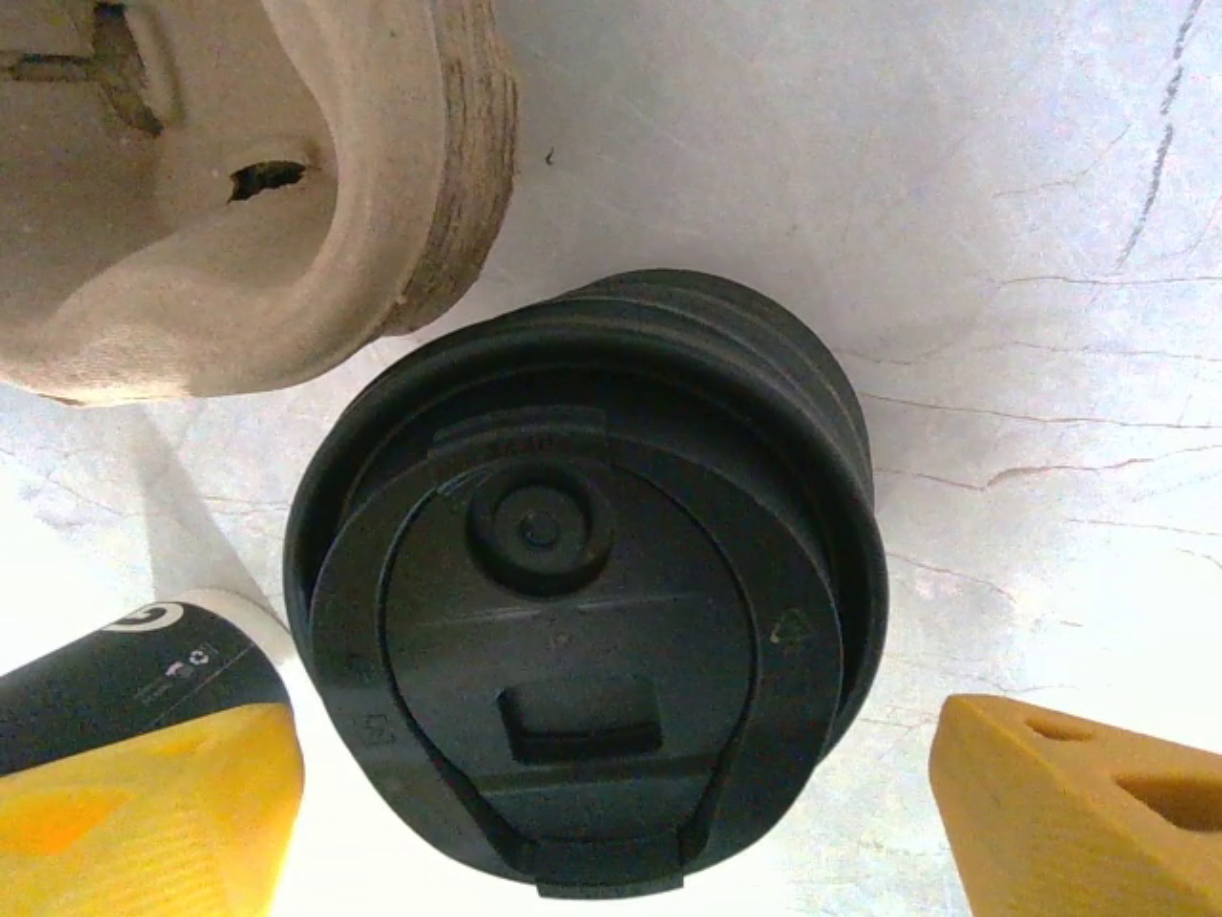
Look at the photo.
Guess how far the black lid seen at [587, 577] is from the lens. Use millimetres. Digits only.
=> 95
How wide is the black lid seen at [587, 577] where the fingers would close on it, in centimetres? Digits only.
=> 8
